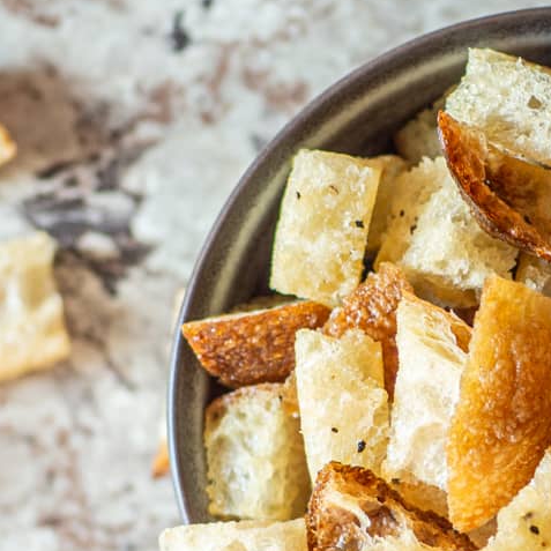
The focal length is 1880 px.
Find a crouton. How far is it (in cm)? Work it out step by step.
Position in the image: (505, 400)
Edge pixels: (474, 527), (529, 289)
Apparent span = sqrt((529 - 474)**2 + (527 - 289)**2) = 244 px
True span ~ 2.7 cm
Distance = focal length * true span / apparent span = 1880 * 2.7 / 244 = 20.8 cm
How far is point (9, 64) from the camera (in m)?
0.288
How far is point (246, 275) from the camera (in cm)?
24.0
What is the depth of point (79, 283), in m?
0.289
